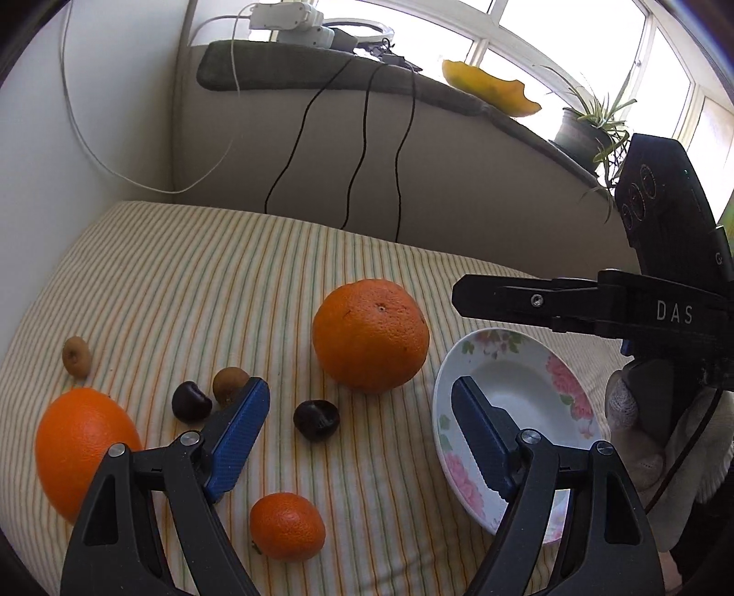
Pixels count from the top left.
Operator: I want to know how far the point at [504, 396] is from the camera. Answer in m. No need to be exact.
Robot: approx. 0.20 meters
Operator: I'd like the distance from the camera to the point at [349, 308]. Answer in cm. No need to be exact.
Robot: approx. 16 centimeters
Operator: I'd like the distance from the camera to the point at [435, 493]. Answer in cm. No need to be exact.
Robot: approx. 14 centimeters
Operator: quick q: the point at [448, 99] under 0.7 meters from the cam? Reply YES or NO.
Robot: YES
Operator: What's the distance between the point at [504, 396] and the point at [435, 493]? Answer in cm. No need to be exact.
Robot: approx. 10 centimeters
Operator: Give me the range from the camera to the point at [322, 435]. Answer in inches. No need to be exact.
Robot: approx. 6 inches
